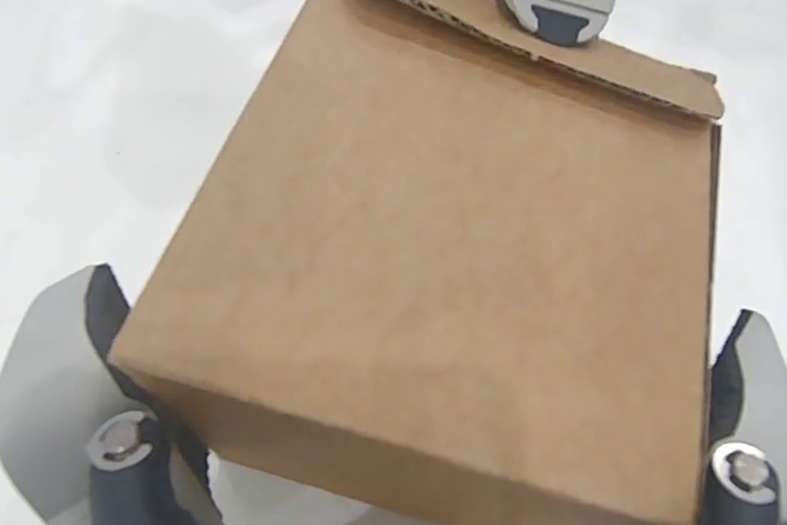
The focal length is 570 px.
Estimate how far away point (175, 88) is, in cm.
18.4
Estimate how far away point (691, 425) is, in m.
0.08
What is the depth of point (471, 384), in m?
0.08
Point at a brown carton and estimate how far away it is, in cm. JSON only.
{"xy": [428, 287], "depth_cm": 8.3}
